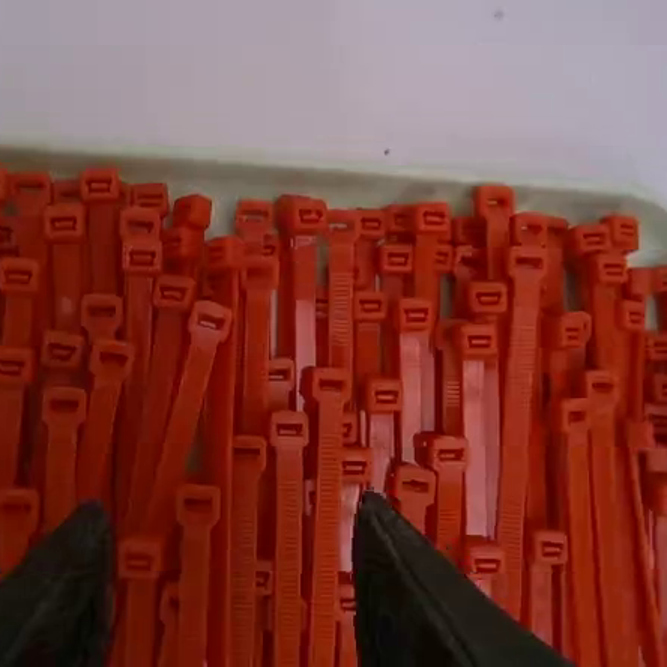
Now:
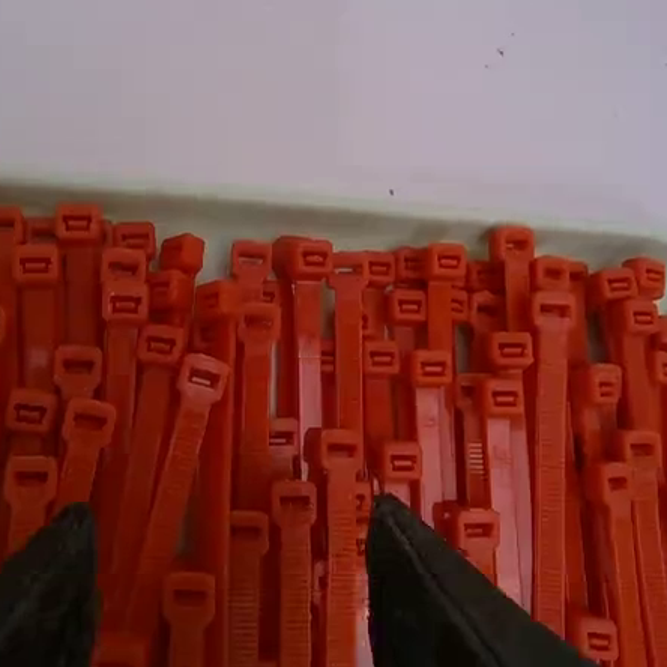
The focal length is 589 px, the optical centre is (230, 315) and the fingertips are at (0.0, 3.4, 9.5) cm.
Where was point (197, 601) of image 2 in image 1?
[205, 508]
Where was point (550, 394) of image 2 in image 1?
[521, 338]
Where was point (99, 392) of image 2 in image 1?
[120, 333]
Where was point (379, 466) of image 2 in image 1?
[365, 399]
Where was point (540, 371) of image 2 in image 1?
[513, 318]
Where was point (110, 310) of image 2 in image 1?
[128, 262]
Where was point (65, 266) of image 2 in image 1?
[88, 223]
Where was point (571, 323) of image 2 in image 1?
[543, 275]
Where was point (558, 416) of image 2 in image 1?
[527, 358]
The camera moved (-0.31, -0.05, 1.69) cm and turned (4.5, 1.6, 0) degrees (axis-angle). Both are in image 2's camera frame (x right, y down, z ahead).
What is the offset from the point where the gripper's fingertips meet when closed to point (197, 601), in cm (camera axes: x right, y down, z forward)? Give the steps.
In image 1: (205, 508)
Lens distortion: small
Without the rotation = (205, 508) rotated by (-4.5, -1.6, 0) degrees = (188, 561)
Parallax in y = 561 - 601 = -40 px
Pixels from centre = 561 - 315 = 246 px
Depth = (focal length * move down - pixels from centre * move ahead) / parallax = (589 * (-0.05) - 246 * 1.69) / (-40) = (-29.45 - 415.74) / (-40) = -445.19 / (-40) = 11.1 cm
Right of the camera = (x - centre x) * depth / focal length = (197 - 230) * 11.1 / 589 = -0.6 cm
Down from the camera = (y - centre y) * depth / focal length = (601 - 315) * 11.1 / 589 = 5.4 cm
Offset = (right, down, depth) - fingertips = (-0.6, 5.4, 11.1) - (0.0, 3.4, 9.5) = (-0.6, 2.0, 1.6) cm
Between the fingers? no
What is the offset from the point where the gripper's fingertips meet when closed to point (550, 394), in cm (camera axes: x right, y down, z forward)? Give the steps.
In image 1: (521, 338)
Lens distortion: small
Without the rotation = (521, 338) rotated by (-4.5, -1.6, 0) degrees = (503, 384)
Parallax in x = 503 - 550 = -47 px
Pixels from centre = 503 - 230 = 273 px
Depth = (focal length * move right - pixels from centre * move ahead) / parallax = (589 * (-0.31) - 273 * 1.69) / (-47) = (-182.59 - 461.37) / (-47) = -643.96 / (-47) = 13.7 cm
Right of the camera = (x - centre x) * depth / focal length = (550 - 230) * 13.7 / 589 = 7.4 cm
Down from the camera = (y - centre y) * depth / focal length = (394 - 315) * 13.7 / 589 = 1.8 cm
Offset = (right, down, depth) - fingertips = (7.4, 1.8, 13.7) - (0.0, 3.4, 9.5) = (7.4, -1.6, 4.2) cm
Between the fingers? no
